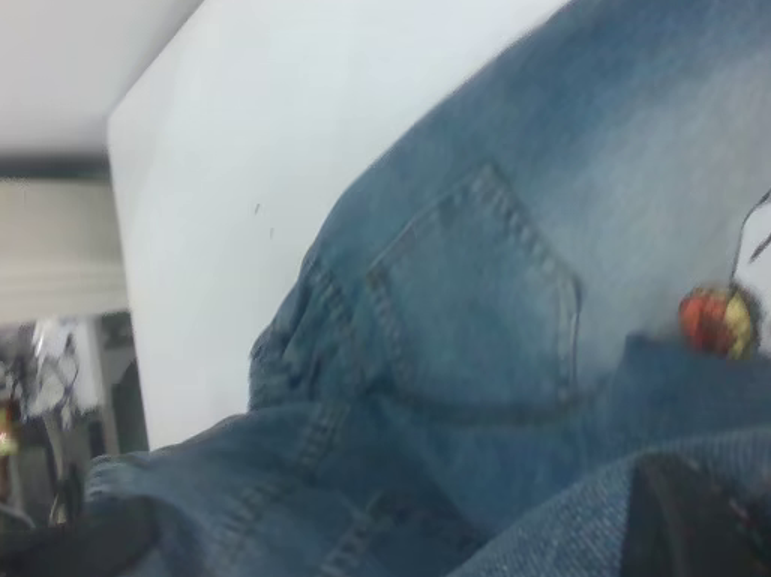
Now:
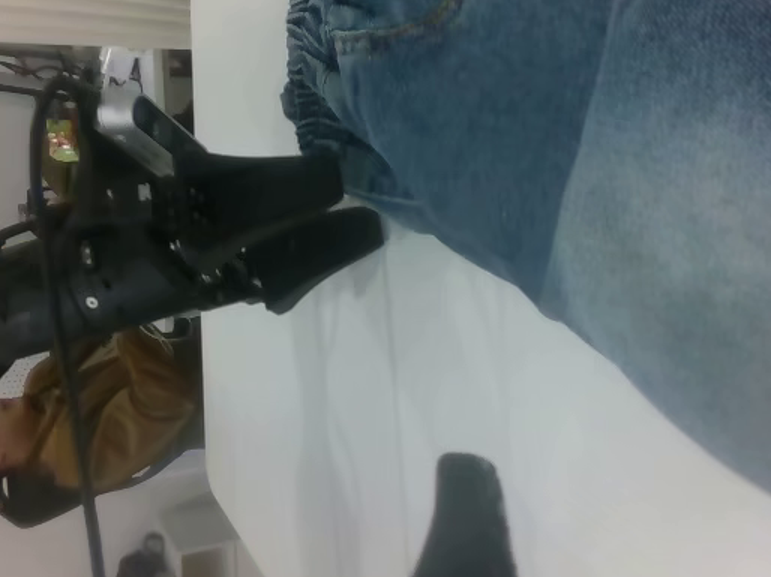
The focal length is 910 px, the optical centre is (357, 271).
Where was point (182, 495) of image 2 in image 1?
out of view
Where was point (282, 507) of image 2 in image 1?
out of view
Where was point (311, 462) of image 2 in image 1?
out of view
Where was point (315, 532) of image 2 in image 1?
out of view
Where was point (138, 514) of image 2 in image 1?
out of view
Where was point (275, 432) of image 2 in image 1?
out of view
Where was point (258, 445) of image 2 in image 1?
out of view
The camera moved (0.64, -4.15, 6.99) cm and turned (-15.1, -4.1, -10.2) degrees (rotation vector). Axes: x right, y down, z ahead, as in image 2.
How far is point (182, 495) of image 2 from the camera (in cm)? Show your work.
In image 1: out of view, so can't triangulate
Depth ≈ 319.8 cm
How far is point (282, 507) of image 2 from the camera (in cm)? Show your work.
In image 1: out of view, so can't triangulate
Depth ≈ 68.3 cm
